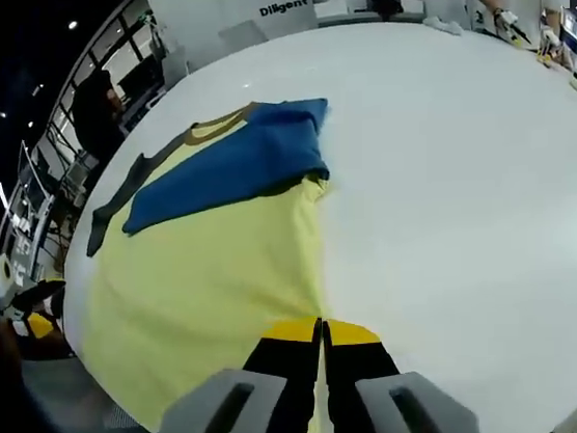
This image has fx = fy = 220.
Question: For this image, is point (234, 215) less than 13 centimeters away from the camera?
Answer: no

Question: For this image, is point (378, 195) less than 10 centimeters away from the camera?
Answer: no

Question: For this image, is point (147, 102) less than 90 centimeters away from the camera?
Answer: no

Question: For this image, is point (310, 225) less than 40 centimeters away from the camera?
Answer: yes

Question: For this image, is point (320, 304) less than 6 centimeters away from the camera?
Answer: no

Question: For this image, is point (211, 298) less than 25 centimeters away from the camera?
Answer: yes

